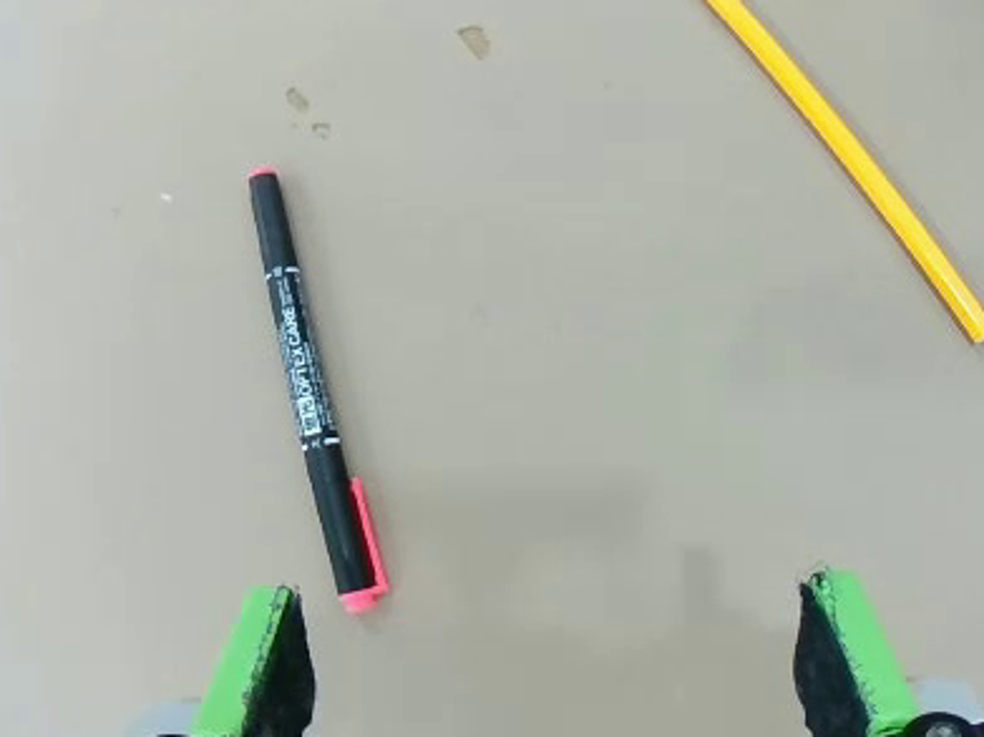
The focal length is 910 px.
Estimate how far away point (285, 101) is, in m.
0.275
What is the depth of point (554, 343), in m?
0.253
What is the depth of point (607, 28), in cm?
26.2
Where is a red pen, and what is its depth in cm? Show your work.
Position in the image: (310, 398)
Opposite edges: (256, 171), (368, 607)
Apparent size = sqrt((368 - 256)^2 + (607 - 171)^2) = 450 px
Real size ≈ 13.2 cm
Distance = focal length * real size / apparent size = 910 * 13.2 / 450 = 26.7 cm
